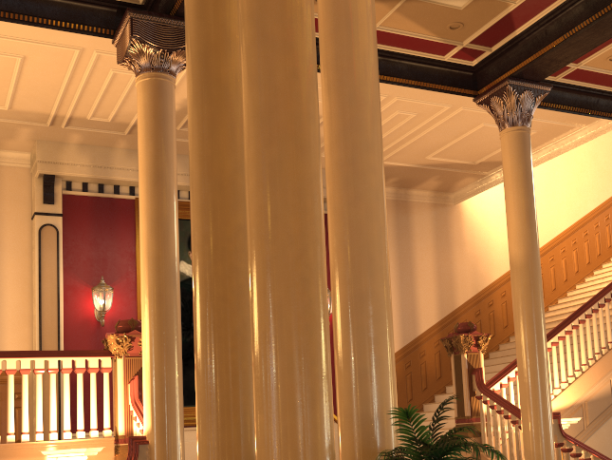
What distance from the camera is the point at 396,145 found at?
12.9m

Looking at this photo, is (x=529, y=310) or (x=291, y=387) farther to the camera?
(x=529, y=310)

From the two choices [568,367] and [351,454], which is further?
[568,367]

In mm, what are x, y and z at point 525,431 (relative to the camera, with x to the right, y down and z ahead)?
(2493, 2238, 8948)

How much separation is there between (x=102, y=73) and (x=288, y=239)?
711cm

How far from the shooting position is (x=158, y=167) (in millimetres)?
7721

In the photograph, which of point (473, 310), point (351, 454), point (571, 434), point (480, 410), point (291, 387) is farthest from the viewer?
point (473, 310)

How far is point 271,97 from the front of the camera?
3.73m

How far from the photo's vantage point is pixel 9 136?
11776mm

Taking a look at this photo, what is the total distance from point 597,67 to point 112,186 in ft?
23.0

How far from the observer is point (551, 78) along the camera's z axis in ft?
34.2

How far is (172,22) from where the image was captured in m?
7.97

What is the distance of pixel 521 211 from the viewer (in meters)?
9.47

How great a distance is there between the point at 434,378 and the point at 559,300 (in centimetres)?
337

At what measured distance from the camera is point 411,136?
41.0ft

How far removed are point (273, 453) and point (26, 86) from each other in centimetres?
807

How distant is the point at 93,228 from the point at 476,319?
7.08 metres

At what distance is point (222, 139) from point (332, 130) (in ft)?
2.44

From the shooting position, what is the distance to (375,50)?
16.7 ft

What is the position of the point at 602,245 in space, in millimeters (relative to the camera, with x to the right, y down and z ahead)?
(6154, 318, 16895)

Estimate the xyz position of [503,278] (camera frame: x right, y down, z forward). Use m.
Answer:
(3.79, 0.93, 15.60)

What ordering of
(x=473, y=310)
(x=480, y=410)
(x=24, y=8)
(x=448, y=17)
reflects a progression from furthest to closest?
(x=473, y=310) > (x=480, y=410) > (x=448, y=17) > (x=24, y=8)
